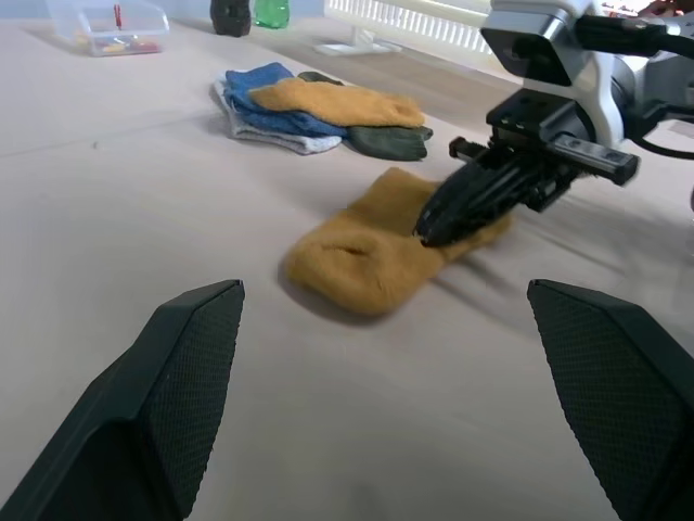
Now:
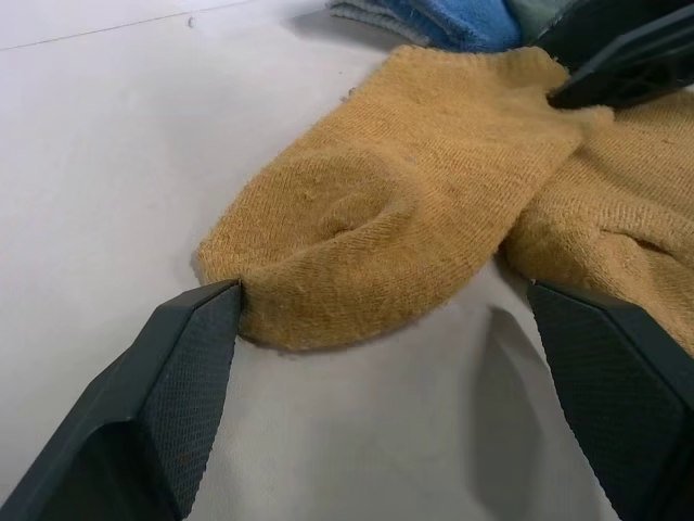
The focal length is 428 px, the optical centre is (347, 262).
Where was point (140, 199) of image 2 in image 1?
[48, 255]
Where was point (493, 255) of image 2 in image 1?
[275, 274]
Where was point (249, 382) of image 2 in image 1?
[115, 347]
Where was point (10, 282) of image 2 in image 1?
out of view
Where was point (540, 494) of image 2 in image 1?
[277, 386]
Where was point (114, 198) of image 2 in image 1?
[29, 255]
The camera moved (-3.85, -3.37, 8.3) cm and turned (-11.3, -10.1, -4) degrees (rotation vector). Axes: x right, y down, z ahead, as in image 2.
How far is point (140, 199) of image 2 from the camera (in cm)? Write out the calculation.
In image 1: (48, 255)
Lens distortion: small
With the camera's turn undone = (48, 255) rotated by (11.3, 10.1, 4) degrees = (147, 157)
Parallax in y = 157 - 199 = -42 px
Pixels from centre = 157 - 262 = -105 px
Depth = (focal length · move down - pixels from centre · move ahead) / parallax = (428 · (-3.37) - (-105) · 8.3) / (-42) = (-1442.36 - (-871.5)) / (-42) = -570.86 / (-42) = 13.6 cm
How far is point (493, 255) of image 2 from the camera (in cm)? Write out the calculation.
In image 1: (275, 274)
Lens distortion: small
With the camera's turn undone = (275, 274) rotated by (11.3, 10.1, 4) degrees = (353, 187)
Parallax in x = 353 - 493 = -140 px
Pixels from centre = 353 - 347 = 6 px
Depth = (focal length · move right - pixels from centre · move ahead) / parallax = (428 · (-3.85) - 6 · 8.3) / (-140) = (-1647.8 - 49.8) / (-140) = -1697.6 / (-140) = 12.1 cm
